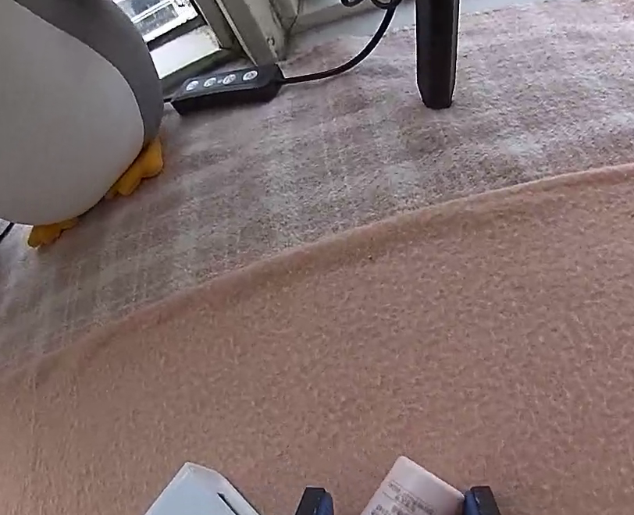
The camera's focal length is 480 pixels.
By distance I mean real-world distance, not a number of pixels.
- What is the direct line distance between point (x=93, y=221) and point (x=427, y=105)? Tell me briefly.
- ~18.5 centimetres
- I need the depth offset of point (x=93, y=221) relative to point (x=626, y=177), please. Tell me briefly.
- Around 10.8 centimetres, I think.
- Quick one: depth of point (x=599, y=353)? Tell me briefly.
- About 11.9 centimetres from the camera.
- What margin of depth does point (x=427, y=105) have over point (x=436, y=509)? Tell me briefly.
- Roughly 10.0 centimetres.
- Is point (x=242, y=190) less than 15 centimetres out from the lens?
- no
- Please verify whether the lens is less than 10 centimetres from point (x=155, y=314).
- no
